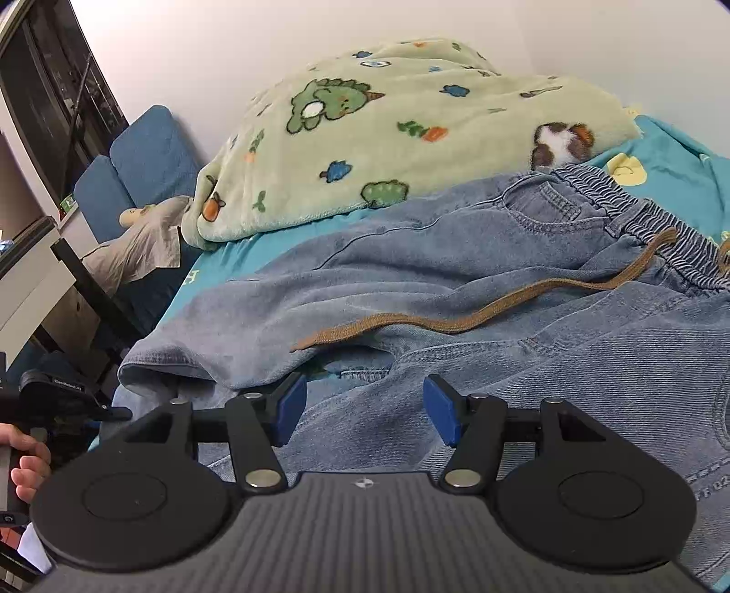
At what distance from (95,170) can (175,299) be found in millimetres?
997

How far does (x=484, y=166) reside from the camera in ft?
1.342

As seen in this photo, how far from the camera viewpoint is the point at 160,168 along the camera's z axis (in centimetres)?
104.1

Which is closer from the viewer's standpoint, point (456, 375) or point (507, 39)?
point (456, 375)

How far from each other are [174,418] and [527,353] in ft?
0.616

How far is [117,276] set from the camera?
0.842 metres

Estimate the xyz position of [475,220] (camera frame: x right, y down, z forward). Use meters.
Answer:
(0.104, -0.072, 0.304)

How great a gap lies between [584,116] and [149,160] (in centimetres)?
132.6

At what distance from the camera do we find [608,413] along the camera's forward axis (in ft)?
0.433

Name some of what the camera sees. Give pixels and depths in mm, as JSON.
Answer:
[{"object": "turquoise bed sheet", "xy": [219, 269], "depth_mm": 584}, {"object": "grey garment", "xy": [137, 242], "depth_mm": 818}, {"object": "blue chair", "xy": [137, 160], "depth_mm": 1015}, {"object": "brown drawstring", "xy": [457, 324], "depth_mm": 237}, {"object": "elastic waistband", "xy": [639, 215], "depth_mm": 210}, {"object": "pale green fleece blanket", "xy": [388, 137], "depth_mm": 498}]

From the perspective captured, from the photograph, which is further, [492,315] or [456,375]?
[492,315]

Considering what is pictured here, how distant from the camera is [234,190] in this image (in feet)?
2.021

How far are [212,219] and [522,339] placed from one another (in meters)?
0.616

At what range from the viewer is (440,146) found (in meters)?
0.455

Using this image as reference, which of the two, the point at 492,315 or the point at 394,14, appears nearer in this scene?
the point at 492,315

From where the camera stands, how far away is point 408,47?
76.7 cm

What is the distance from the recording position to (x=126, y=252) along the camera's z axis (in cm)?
82.4

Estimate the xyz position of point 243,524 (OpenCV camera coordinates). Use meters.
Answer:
(-0.019, 0.036, 0.043)
